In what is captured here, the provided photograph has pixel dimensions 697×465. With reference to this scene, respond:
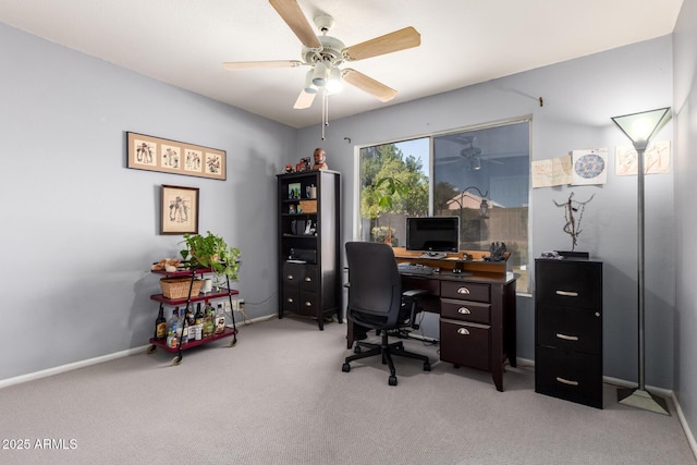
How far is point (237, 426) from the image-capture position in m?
2.02

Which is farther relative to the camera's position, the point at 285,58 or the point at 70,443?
the point at 285,58

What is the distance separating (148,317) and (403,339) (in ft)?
8.60

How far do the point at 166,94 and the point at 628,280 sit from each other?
4460mm

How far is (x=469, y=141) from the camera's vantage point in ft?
11.5

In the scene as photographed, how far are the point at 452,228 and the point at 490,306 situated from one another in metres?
0.84

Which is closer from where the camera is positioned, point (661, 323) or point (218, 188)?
point (661, 323)

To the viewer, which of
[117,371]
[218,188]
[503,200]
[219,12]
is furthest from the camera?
[218,188]

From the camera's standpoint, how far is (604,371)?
269 centimetres

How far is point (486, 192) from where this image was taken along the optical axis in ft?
11.1

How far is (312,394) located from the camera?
7.91ft

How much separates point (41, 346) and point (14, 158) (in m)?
1.47

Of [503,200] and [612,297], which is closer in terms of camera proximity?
[612,297]

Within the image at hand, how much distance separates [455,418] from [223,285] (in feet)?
9.10

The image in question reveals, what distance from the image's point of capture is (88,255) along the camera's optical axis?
114 inches

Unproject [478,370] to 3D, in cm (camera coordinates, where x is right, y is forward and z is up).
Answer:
(109, 283, -116)

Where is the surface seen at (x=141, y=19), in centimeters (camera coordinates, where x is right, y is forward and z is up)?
(-145, 236, 149)

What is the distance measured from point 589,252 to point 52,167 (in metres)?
4.41

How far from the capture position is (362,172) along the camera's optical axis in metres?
4.38

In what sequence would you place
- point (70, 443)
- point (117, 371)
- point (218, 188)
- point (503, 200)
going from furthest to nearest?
1. point (218, 188)
2. point (503, 200)
3. point (117, 371)
4. point (70, 443)

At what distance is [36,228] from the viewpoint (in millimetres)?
2621

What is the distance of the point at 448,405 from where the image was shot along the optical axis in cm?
228

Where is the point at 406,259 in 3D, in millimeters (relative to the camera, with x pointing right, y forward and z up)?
(597, 3447, -279)
